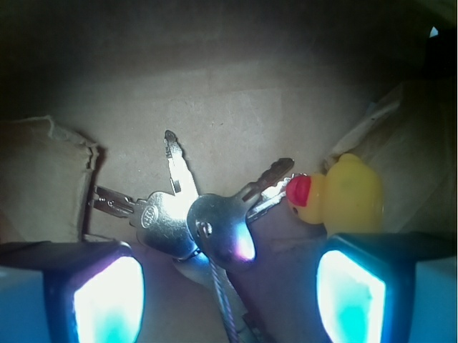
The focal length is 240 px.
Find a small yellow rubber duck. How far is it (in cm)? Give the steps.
Location: (344, 199)
Edge pixels: (287, 198), (382, 191)
Span in the image = √((382 − 287)² + (198 − 191)²) = 95 px
Real span ≈ 3.0 cm
Depth = focal length × real span / span in the image = 240 × 3.0 / 95 = 7.6 cm
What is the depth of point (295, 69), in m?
0.096
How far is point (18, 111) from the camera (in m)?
0.100
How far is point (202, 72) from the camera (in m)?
0.098
